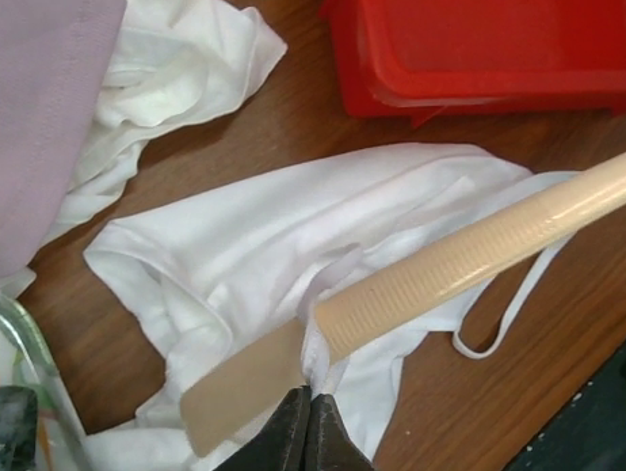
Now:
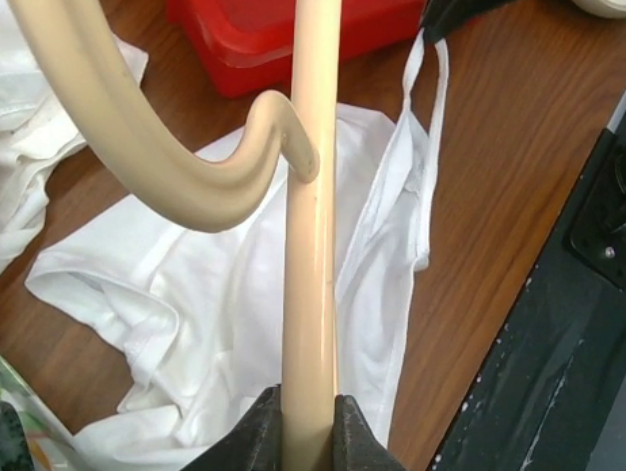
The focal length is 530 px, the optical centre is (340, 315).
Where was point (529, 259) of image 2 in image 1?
[584, 374]
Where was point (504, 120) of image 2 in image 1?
[609, 224]
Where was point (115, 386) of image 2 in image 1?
[141, 385]
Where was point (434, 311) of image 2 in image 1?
[478, 400]
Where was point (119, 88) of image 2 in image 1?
moved
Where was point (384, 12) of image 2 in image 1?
[547, 92]
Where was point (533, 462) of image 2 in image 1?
out of view
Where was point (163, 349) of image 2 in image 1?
[205, 369]
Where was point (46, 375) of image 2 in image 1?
[74, 353]
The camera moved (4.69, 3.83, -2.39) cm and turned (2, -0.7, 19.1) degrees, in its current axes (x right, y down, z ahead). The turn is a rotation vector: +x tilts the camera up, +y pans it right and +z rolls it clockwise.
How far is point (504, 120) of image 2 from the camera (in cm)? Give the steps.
Match in image 1: (609, 224)
Lens distortion: small
With the camera's turn undone = (609, 224) rotated by (-2, 0.7, -19.1) degrees = (573, 158)
Parallax in x = 573 - 504 = 69 px
Pixels from centre = 573 - 340 = 233 px
Depth = (focal length * move right - pixels from centre * move ahead) / parallax = (530 * 4.69 - 233 * (-2.39)) / 69 = (2485.7 - (-556.87)) / 69 = 3042.57 / 69 = 44.1 cm
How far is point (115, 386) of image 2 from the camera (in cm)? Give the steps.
Match in image 1: (141, 385)
Lens distortion: small
With the camera's turn undone = (141, 385) rotated by (-2, 0.7, -19.1) degrees = (184, 464)
Parallax in y = 464 - 386 = 78 px
Pixels from centre = 464 - 315 = 149 px
Depth = (focal length * move down - pixels from centre * move ahead) / parallax = (530 * 3.83 - 149 * (-2.39)) / 78 = (2029.9 - (-356.11)) / 78 = 2386.01 / 78 = 30.6 cm
